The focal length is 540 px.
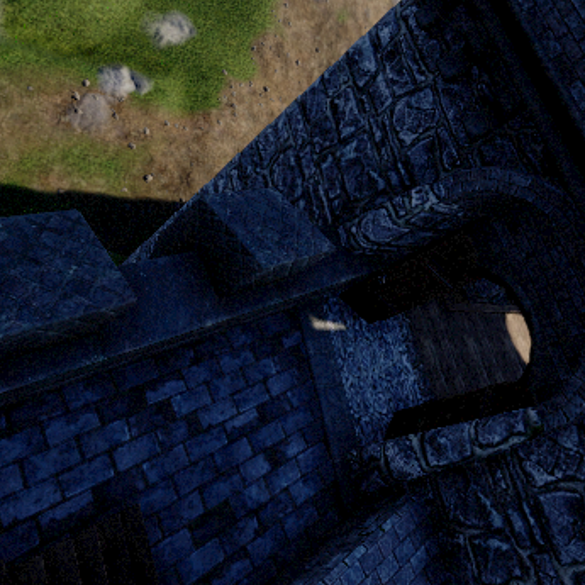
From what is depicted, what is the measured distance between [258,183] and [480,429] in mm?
6118

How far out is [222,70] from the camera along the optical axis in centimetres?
2563

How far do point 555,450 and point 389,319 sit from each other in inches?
168

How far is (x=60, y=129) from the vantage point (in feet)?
63.5

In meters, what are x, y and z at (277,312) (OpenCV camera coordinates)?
(-0.27, 0.27, 8.87)

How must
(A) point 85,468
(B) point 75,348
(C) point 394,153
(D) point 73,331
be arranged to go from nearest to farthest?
1. (D) point 73,331
2. (B) point 75,348
3. (A) point 85,468
4. (C) point 394,153

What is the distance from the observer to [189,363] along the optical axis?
7477mm

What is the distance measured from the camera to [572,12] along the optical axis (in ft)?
19.5

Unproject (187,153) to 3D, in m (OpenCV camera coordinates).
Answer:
(-4.50, -5.98, 22.22)

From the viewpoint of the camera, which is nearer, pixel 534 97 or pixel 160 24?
pixel 534 97

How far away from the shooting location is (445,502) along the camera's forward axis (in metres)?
7.73

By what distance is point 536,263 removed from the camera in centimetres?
797

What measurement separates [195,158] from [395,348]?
14957 mm

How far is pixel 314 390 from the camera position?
28.8 feet

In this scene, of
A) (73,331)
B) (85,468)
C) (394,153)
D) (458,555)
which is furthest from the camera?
(394,153)

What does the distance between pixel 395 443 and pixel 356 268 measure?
260 cm

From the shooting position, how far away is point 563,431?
21.7ft

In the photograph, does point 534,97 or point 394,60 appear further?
point 394,60

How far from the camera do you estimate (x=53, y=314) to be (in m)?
4.40

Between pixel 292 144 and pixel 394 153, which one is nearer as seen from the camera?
pixel 394 153

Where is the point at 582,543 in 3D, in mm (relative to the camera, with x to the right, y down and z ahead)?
(3035, 2580, 6509)

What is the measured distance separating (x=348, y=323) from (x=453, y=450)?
299cm

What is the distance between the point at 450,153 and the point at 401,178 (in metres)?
0.87
